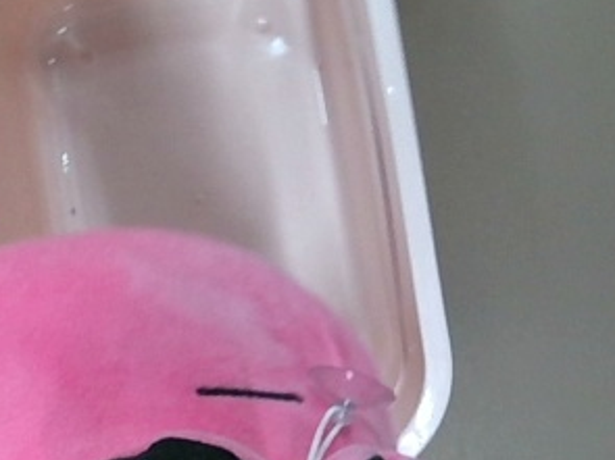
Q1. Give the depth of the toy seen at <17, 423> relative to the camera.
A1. 0.199 m

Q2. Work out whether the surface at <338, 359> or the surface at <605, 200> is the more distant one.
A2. the surface at <605, 200>

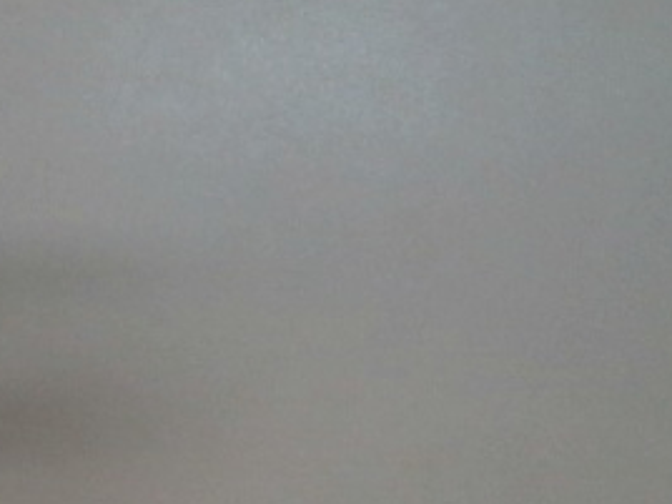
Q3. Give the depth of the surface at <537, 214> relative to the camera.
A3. 0.629 m

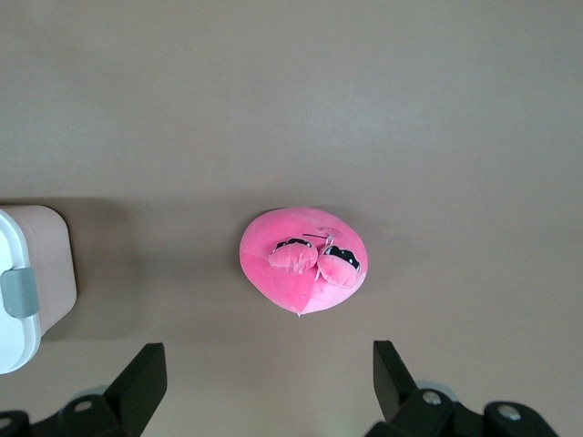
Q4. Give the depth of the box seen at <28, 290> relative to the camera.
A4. 0.460 m

